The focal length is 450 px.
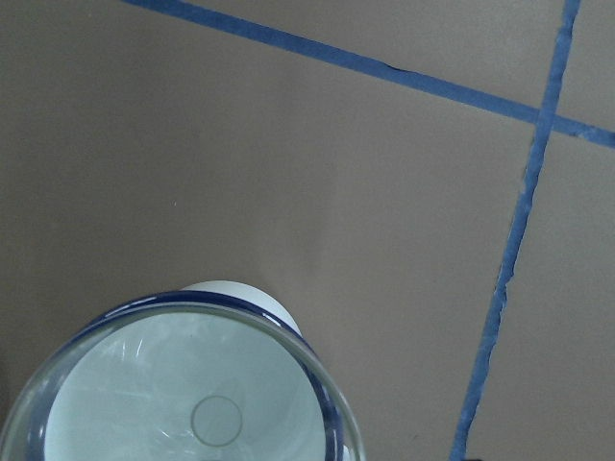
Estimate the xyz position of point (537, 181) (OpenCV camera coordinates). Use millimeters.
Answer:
(139, -30, 269)

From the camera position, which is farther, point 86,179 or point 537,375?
point 537,375

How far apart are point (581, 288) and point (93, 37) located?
323 millimetres

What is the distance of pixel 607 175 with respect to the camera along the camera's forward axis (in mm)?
273

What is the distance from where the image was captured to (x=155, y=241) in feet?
0.831

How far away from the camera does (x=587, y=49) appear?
272 millimetres

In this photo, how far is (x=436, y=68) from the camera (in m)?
0.265

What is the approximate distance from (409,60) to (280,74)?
77mm

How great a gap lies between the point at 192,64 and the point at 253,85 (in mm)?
36

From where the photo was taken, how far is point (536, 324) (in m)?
0.270

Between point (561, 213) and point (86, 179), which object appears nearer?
point (86, 179)

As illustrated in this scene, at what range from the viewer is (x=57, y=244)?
24.9cm

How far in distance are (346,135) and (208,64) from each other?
0.089 metres

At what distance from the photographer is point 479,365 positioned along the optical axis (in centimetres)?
26.8

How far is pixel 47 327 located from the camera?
24.9 centimetres

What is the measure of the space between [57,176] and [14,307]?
7.7cm

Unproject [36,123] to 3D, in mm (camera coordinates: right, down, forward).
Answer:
(-152, -61, 248)

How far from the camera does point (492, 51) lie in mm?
267

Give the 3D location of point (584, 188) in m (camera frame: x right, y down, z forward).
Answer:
(0.169, -0.027, 0.272)

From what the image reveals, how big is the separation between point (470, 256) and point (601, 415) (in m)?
0.130
